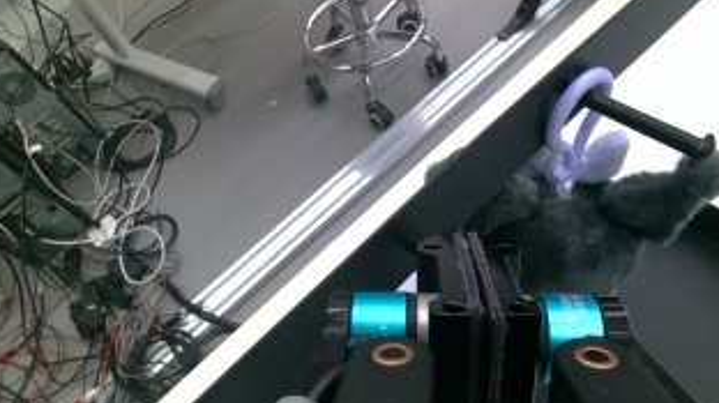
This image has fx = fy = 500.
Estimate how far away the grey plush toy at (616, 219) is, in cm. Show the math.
Actual size ≈ 7.0 cm
Edges: (488, 216), (688, 222)
Apparent size = √((688 - 488)² + (222 - 216)²) = 200 px
Distance = focal length × actual size / apparent size = 500 × 7.0 / 200 = 17.5 cm
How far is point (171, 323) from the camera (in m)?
1.087
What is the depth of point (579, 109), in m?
0.146
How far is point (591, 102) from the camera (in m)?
0.141
